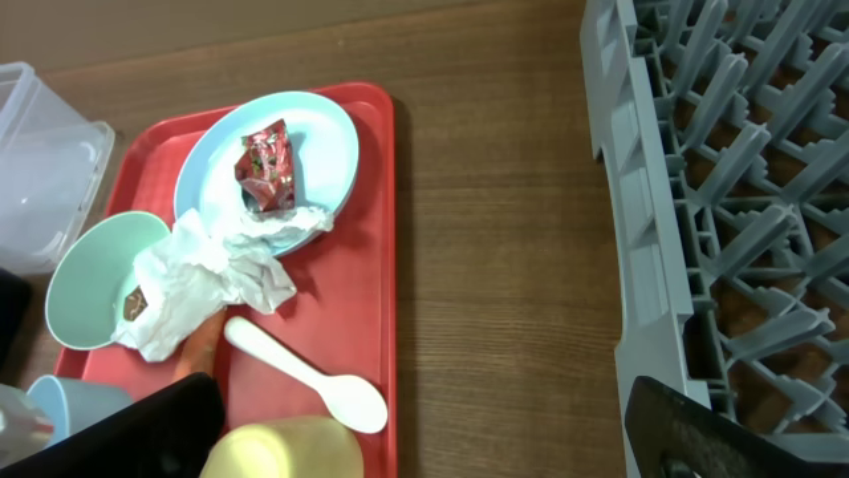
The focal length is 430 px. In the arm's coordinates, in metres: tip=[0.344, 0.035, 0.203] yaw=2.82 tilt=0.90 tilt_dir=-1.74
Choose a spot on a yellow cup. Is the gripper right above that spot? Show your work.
Yellow cup: at (301, 446)
Spot straight below the gripper: (483, 432)
Offset right in the picture ≈ -0.096 m
Offset up in the picture ≈ -0.009 m
Picture right, in the arm's axes = (cos(yaw), sin(yaw)) = (cos(2.82), sin(2.82)) = (-0.949, 0.316)
Picture up, in the arm's axes = (-sin(yaw), cos(yaw)) = (-0.316, -0.949)
Move = offset right × picture right + offset up × picture up = -0.096 × (-0.949, 0.316) + (-0.009) × (-0.316, -0.949) = (0.094, -0.022) m
Goal = tip + move = (0.344, 0.035) + (0.094, -0.022) = (0.438, 0.013) m
Length of the move = √(0.094² + (-0.022)²) = 0.097 m
Lined up (within 0.02 m)? 0.097 ≥ 0.02, so no
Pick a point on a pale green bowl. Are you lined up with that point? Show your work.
Pale green bowl: at (93, 283)
Spot straight below the gripper: (483, 432)
Offset right in the picture ≈ -0.334 m
Offset up in the picture ≈ 0.120 m
Picture right, in the arm's axes = (cos(yaw), sin(yaw)) = (cos(2.82), sin(2.82)) = (-0.949, 0.316)
Picture up, in the arm's axes = (-sin(yaw), cos(yaw)) = (-0.316, -0.949)
Move = offset right × picture right + offset up × picture up = -0.334 × (-0.949, 0.316) + 0.120 × (-0.316, -0.949) = (0.279, -0.219) m
Goal = tip + move = (0.344, 0.035) + (0.279, -0.219) = (0.623, -0.184) m
Length of the move = √(0.279² + (-0.219)²) = 0.355 m
Lined up (within 0.02 m)? 0.355 ≥ 0.02, so no
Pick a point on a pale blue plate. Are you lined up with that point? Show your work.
Pale blue plate: at (320, 125)
Spot straight below the gripper: (483, 432)
Offset right in the picture ≈ -0.140 m
Offset up in the picture ≈ 0.271 m
Picture right, in the arm's axes = (cos(yaw), sin(yaw)) = (cos(2.82), sin(2.82)) = (-0.949, 0.316)
Picture up, in the arm's axes = (-sin(yaw), cos(yaw)) = (-0.316, -0.949)
Move = offset right × picture right + offset up × picture up = -0.140 × (-0.949, 0.316) + 0.271 × (-0.316, -0.949) = (0.047, -0.301) m
Goal = tip + move = (0.344, 0.035) + (0.047, -0.301) = (0.391, -0.266) m
Length of the move = √(0.047² + (-0.301)²) = 0.305 m
Lined up (within 0.02 m)? 0.305 ≥ 0.02, so no
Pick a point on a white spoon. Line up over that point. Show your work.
White spoon: at (354, 402)
Spot straight below the gripper: (483, 432)
Offset right in the picture ≈ -0.086 m
Offset up in the picture ≈ 0.019 m
Picture right, in the arm's axes = (cos(yaw), sin(yaw)) = (cos(2.82), sin(2.82)) = (-0.949, 0.316)
Picture up, in the arm's axes = (-sin(yaw), cos(yaw)) = (-0.316, -0.949)
Move = offset right × picture right + offset up × picture up = -0.086 × (-0.949, 0.316) + 0.019 × (-0.316, -0.949) = (0.076, -0.045) m
Goal = tip + move = (0.344, 0.035) + (0.076, -0.045) = (0.420, -0.010) m
Length of the move = √(0.076² + (-0.045)²) = 0.088 m
Lined up already (within 0.02 m)? 0.088 ≥ 0.02, so no
